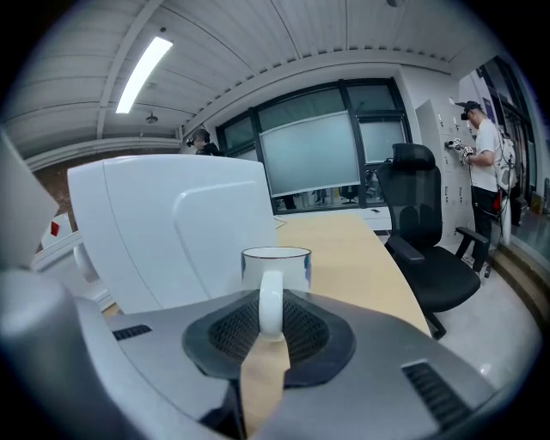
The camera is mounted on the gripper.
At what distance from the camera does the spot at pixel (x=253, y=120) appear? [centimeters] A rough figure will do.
219
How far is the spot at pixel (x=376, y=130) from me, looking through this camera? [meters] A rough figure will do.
1.53
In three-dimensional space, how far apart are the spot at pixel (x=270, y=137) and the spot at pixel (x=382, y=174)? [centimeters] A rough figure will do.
228
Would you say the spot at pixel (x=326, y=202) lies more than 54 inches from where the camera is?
Yes.
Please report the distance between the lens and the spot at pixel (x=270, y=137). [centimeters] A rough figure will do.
228
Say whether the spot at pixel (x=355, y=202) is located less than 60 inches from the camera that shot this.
No.
